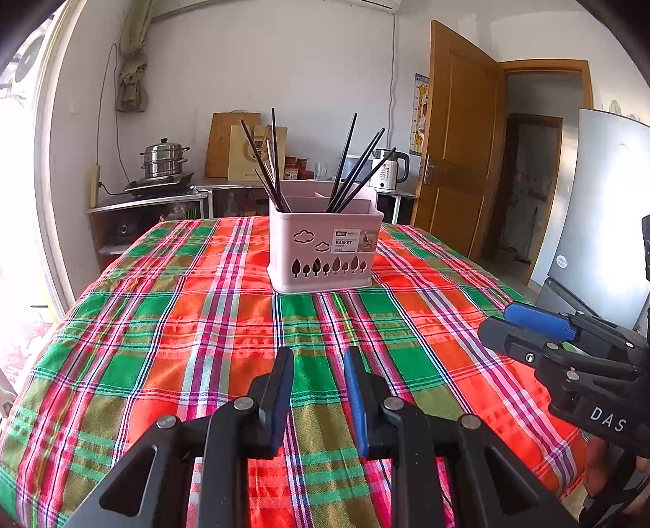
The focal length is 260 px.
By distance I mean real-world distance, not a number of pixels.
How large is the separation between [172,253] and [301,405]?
0.385m

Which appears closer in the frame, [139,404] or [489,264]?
[139,404]

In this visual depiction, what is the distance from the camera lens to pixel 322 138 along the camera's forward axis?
5.181 feet

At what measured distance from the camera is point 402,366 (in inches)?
9.22

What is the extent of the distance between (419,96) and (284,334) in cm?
203.0

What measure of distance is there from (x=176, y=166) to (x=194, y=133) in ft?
1.175

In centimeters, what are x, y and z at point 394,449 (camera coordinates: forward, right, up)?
(5.9, 2.1, -5.3)

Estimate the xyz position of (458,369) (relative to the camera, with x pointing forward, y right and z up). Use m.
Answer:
(0.231, 0.144, -0.109)

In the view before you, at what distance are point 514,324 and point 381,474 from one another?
13.1cm

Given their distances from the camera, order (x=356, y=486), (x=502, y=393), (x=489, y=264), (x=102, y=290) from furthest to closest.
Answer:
(x=489, y=264) > (x=102, y=290) > (x=502, y=393) > (x=356, y=486)

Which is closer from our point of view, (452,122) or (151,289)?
(151,289)

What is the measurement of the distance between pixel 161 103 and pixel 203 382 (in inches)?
71.95

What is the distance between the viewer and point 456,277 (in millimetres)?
437

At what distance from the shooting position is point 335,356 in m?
0.241

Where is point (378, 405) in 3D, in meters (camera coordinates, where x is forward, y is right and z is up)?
(0.074, 0.018, -0.046)

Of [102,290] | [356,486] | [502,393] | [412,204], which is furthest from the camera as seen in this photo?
[412,204]

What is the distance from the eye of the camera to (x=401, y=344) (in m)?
0.266

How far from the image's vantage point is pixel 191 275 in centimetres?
34.9

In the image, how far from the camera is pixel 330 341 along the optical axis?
26.0cm

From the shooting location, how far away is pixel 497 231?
9.379ft

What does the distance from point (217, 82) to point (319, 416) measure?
183.8 cm

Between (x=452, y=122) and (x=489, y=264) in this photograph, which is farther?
(x=489, y=264)

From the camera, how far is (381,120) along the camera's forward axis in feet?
5.263
